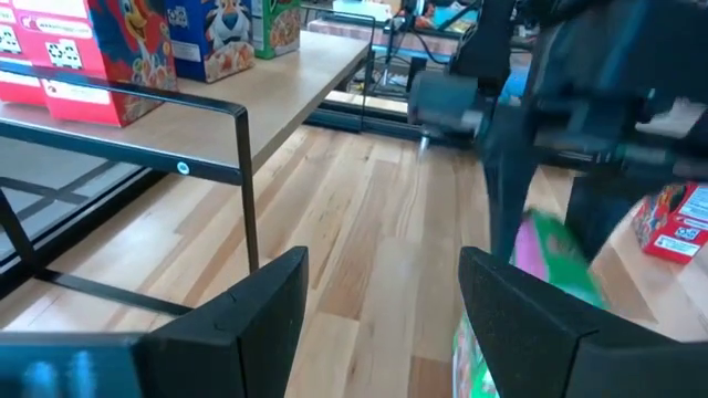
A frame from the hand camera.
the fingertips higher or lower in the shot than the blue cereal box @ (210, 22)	lower
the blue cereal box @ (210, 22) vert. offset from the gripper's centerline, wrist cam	0.093 meters up
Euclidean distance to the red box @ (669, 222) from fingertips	0.427 meters
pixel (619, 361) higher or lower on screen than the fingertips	lower
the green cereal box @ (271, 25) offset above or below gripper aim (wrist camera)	0.101 meters up
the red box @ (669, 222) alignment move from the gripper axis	0.327 meters right, 0.096 meters down
